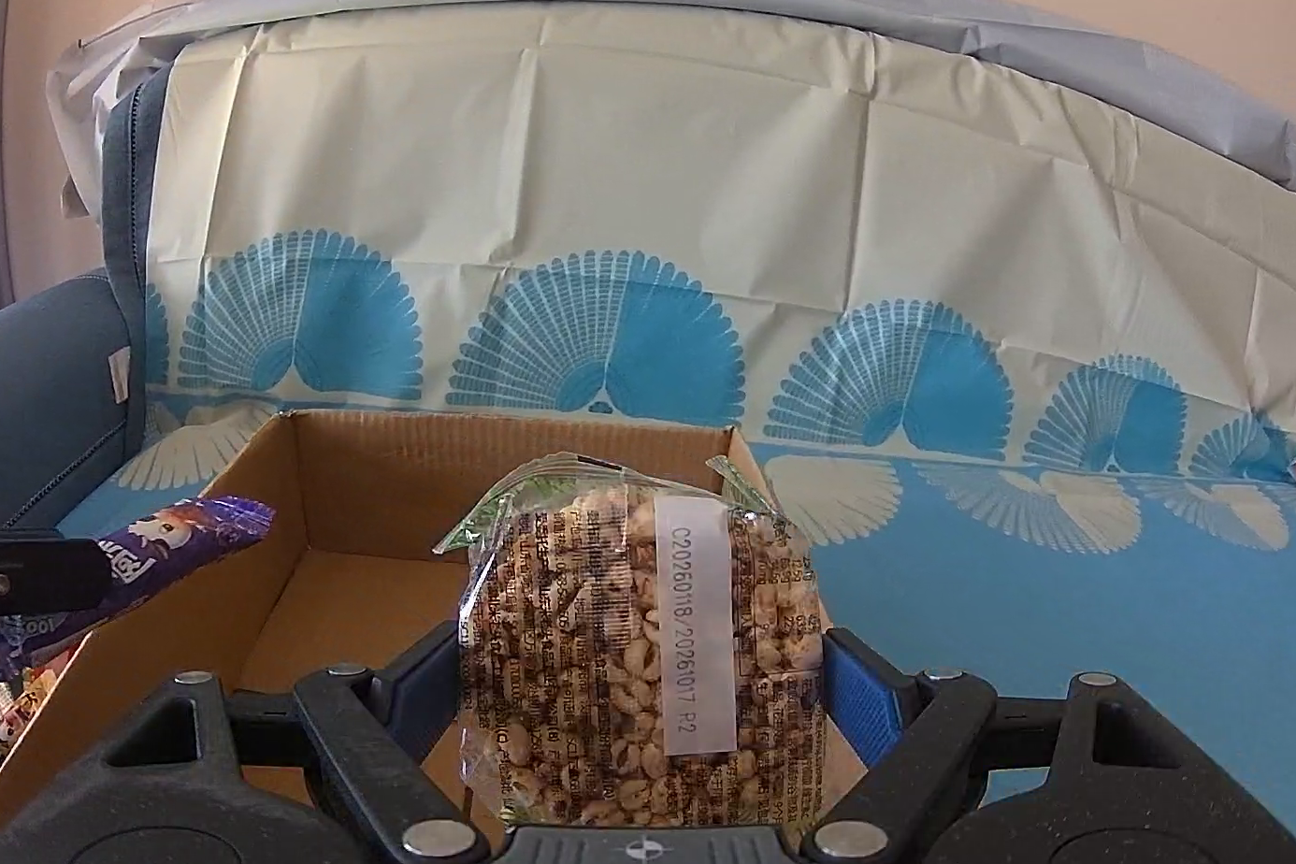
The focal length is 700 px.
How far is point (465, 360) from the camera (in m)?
0.61
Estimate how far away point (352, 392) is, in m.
0.61
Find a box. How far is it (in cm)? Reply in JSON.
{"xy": [344, 577], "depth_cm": 40.3}
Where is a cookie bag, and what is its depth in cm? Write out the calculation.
Position in the image: (640, 623)
Opposite edges: (460, 643), (819, 635)
Apparent size = sqrt((819 - 460)^2 + (643 - 635)^2) = 359 px
Physical size: about 6.5 cm
Depth = focal length * physical size / apparent size = 700 * 6.5 / 359 = 12.7 cm
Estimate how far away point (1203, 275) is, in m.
0.64
